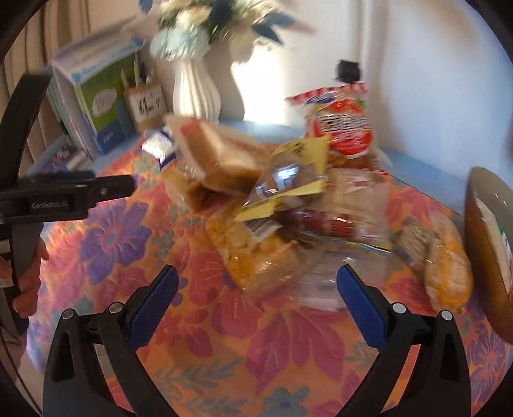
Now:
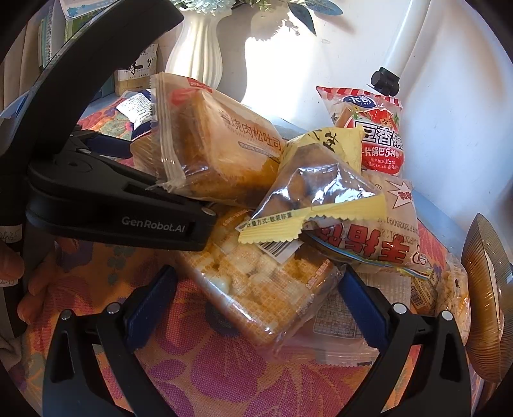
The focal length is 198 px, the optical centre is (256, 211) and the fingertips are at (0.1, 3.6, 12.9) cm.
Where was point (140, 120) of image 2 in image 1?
[163, 154]
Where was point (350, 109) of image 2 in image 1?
[313, 109]
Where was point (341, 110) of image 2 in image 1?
[308, 112]
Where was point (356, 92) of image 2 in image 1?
[319, 92]
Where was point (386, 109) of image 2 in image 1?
[347, 98]
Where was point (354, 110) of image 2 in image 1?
[316, 109]
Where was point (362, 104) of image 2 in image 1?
[323, 101]
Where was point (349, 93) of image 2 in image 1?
[313, 94]
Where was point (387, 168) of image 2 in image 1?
[355, 148]
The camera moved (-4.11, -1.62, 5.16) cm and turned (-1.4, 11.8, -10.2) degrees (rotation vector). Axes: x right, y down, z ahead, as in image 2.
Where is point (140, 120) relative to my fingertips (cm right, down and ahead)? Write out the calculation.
Same point in image 1: (163, 154)
Lens distortion: too large to triangulate
Estimated depth: about 16.8 cm
Right of the camera: about -12.4 cm
Down from the camera: about -9.7 cm
From the fingertips = (right, down, depth) - fingertips = (-12.4, -9.7, 16.8) - (0.1, 3.6, 12.9) = (-12.5, -13.3, 3.9) cm
Would closing now pinch that exact spot? no
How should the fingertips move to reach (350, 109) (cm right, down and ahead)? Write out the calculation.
Same point in image 1: (313, 109)
Lens distortion: too large to triangulate
Estimated depth: about 14.3 cm
Right of the camera: about 8.3 cm
Down from the camera: about -9.0 cm
From the fingertips = (right, down, depth) - fingertips = (8.3, -9.0, 14.3) - (0.1, 3.6, 12.9) = (8.2, -12.6, 1.4) cm
Would closing now pinch that exact spot? no
